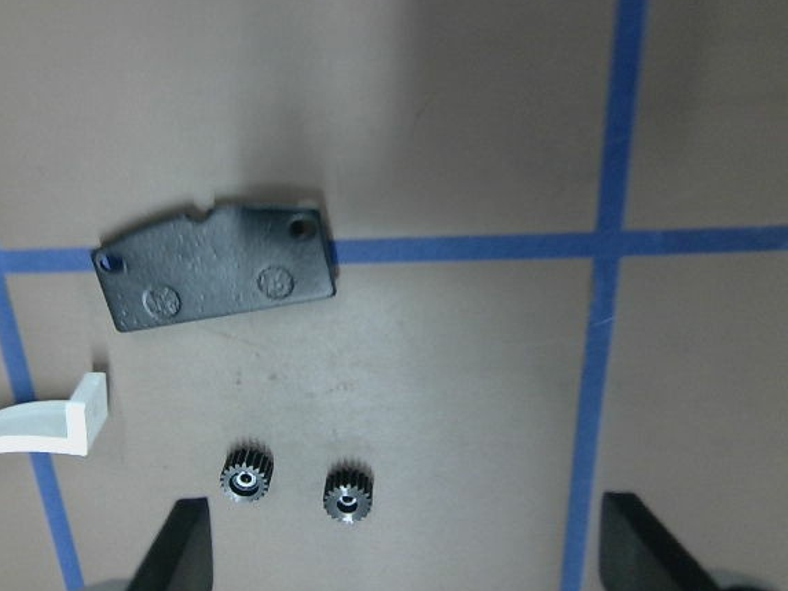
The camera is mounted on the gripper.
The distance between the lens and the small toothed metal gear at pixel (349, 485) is 27.7 centimetres.
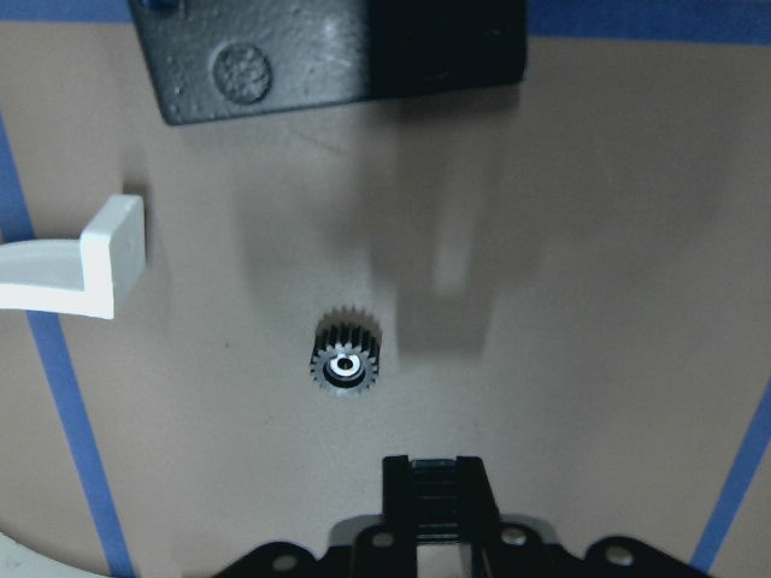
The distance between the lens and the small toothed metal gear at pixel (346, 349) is 16.8 centimetres.
